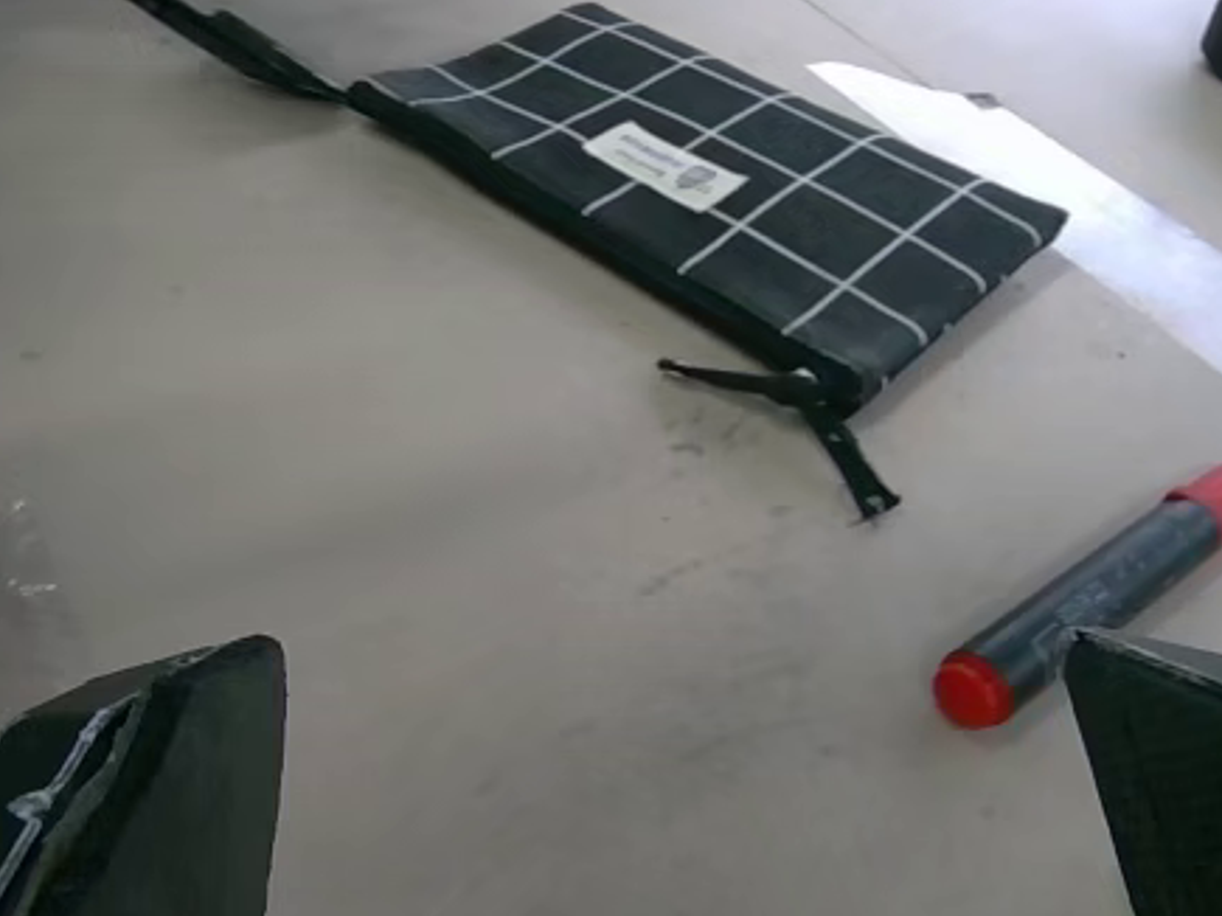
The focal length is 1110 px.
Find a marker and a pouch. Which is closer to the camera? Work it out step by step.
Marker: pixel (1094, 597), depth ~ 23.6 cm
Pouch: pixel (712, 172), depth ~ 34.4 cm
Comparison: 23.6 < 34.4
Closer: marker
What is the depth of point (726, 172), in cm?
34.4
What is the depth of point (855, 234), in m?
0.325
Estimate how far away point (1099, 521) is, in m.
0.263
